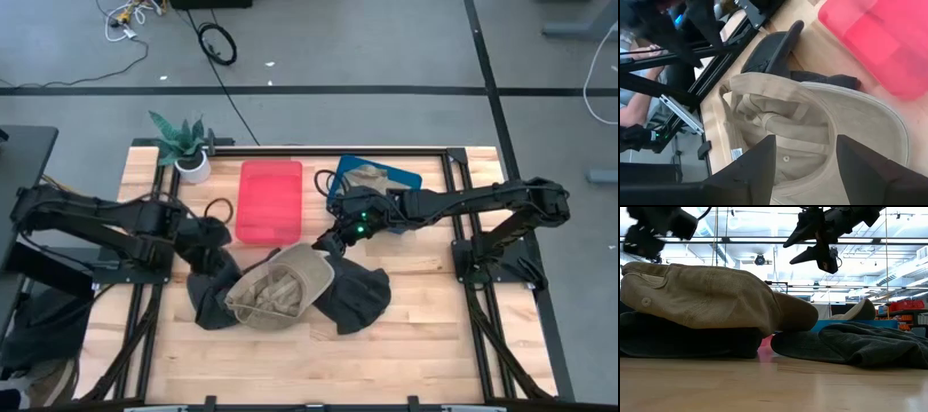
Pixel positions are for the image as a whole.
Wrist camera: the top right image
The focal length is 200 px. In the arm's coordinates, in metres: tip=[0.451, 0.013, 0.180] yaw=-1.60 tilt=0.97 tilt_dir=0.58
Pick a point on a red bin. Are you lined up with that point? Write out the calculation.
Red bin: at (905, 42)
Going straight down, the gripper lands at: (893, 168)
Error right in the image ≈ 0.048 m
Error up in the image ≈ 0.167 m
Image right, in the arm's axes = (cos(yaw), sin(yaw)) = (cos(-1.60), sin(-1.60)) = (-0.029, -1.000)
Image up, in the arm's axes = (-sin(yaw), cos(yaw)) = (1.000, -0.029)
Move = error right × image right + error up × image up = 0.048 × (-0.029, -1.000) + 0.167 × (1.000, -0.029) = (0.166, -0.053) m
New position = tip + move = (0.451, 0.013) + (0.166, -0.053) = (0.617, -0.040) m
Length of the move = √(0.166² + (-0.053)²) = 0.174 m
Lined up (within 0.02 m)? 0.174 ≥ 0.02, so no
